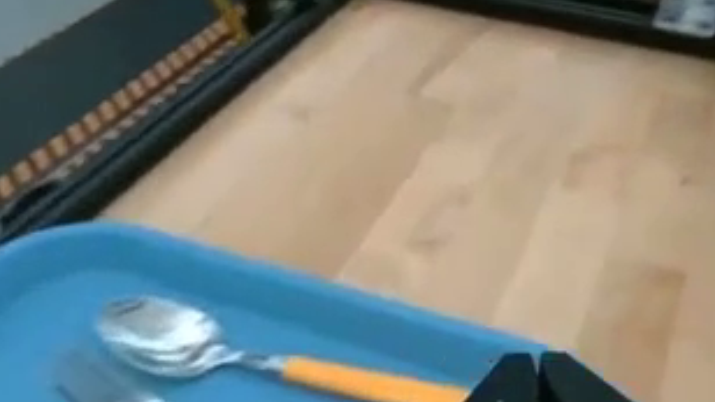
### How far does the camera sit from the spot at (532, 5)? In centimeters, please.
68.9 cm.

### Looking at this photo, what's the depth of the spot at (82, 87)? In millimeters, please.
2370 mm.

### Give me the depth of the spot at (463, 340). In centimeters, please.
36.7 cm.

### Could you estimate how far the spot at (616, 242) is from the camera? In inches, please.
17.7 in.

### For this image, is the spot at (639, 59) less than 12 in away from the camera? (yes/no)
No.

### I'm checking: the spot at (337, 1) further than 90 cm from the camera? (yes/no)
No.

